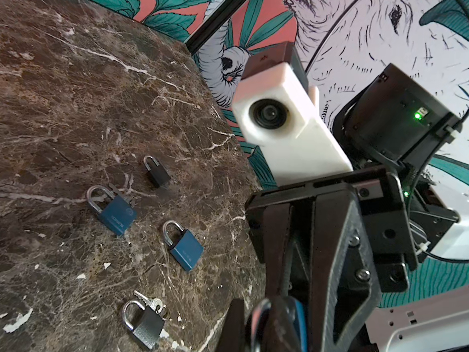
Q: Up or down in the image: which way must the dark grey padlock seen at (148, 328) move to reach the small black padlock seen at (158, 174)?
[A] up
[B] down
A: A
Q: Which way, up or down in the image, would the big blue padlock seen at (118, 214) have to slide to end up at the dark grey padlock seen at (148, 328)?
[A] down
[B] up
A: A
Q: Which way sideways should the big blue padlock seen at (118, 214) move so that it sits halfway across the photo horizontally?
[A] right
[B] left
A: A
